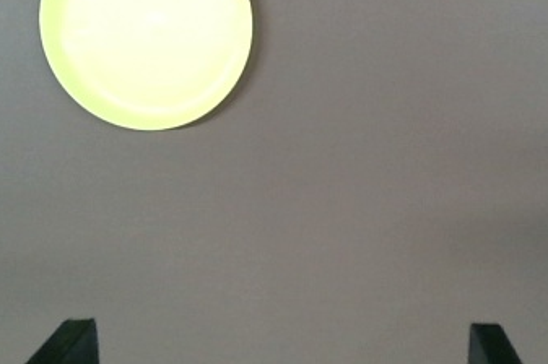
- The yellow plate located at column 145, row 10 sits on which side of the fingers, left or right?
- left
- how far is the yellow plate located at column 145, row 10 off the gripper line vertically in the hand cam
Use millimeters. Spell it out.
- one hundred one millimetres up
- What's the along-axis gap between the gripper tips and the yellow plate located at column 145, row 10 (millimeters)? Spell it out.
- four hundred six millimetres
